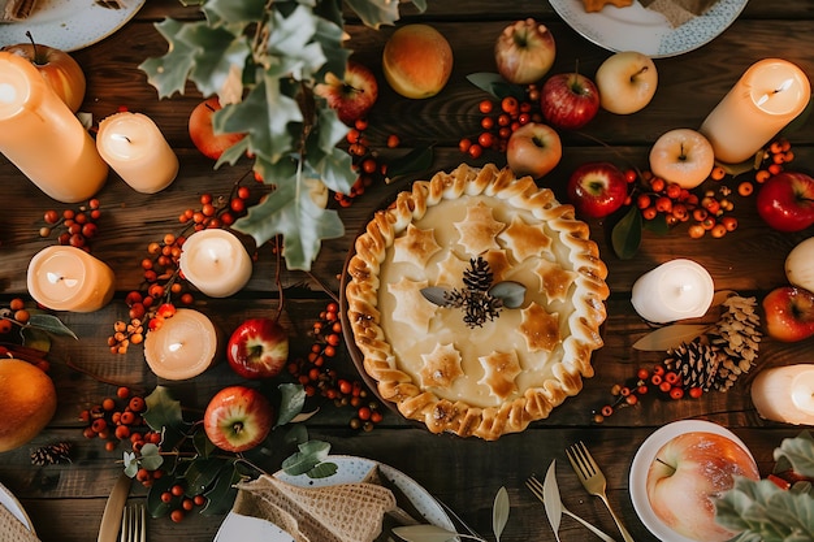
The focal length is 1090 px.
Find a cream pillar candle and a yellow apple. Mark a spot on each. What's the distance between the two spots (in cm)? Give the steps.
Cream pillar candle: at (756, 109), depth: about 105.8 cm
Yellow apple: at (418, 61), depth: about 109.6 cm
Difference in the image plane: about 33.1 cm
Depth difference = 109.6 - 105.8 = 3.8 cm
Straight-line distance = sqrt(difference in the image plane^2 + depth difference^2) = sqrt(33.1^2 + 3.8^2) = 33.3 cm
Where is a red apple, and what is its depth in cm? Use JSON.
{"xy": [238, 419], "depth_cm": 103.7}
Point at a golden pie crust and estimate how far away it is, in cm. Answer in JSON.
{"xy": [501, 346], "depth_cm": 104.9}
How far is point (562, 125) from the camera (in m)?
1.12
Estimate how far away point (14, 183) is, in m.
1.13
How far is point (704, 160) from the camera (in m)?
1.09
